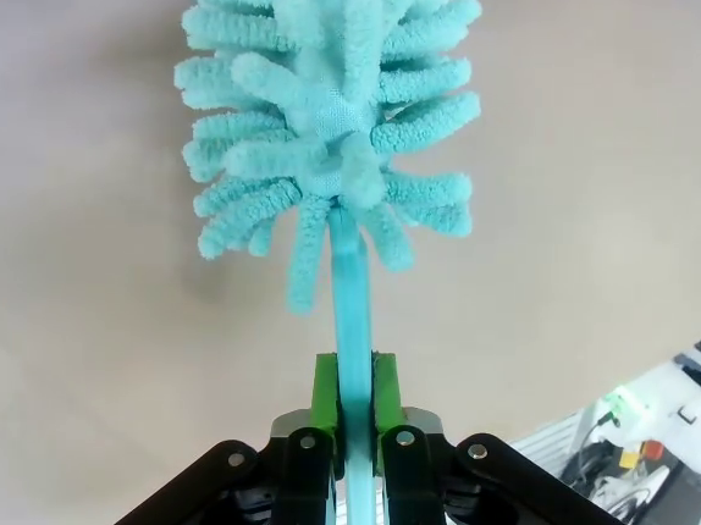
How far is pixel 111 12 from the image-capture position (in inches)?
5.76

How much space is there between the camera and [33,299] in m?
0.183

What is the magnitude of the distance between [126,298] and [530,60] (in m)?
0.250

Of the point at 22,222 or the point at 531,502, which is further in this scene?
the point at 22,222

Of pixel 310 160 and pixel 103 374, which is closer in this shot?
pixel 310 160

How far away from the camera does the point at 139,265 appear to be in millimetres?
197

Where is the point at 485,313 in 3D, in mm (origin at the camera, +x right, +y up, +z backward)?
(89, -33, -283)

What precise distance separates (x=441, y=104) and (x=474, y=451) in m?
0.085

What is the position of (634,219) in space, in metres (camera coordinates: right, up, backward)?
(0.224, 0.035, -0.299)

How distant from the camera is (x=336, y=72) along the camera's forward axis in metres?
0.090

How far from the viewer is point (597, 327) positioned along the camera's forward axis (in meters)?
0.339

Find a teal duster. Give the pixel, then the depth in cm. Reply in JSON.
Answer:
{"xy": [329, 117], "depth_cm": 9.3}

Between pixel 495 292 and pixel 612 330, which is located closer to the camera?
pixel 495 292

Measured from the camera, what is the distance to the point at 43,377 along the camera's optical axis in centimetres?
20.0

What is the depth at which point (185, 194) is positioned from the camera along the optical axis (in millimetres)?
191

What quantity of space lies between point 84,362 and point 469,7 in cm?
23.7

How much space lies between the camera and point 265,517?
0.312 ft

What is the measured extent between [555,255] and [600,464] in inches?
29.90
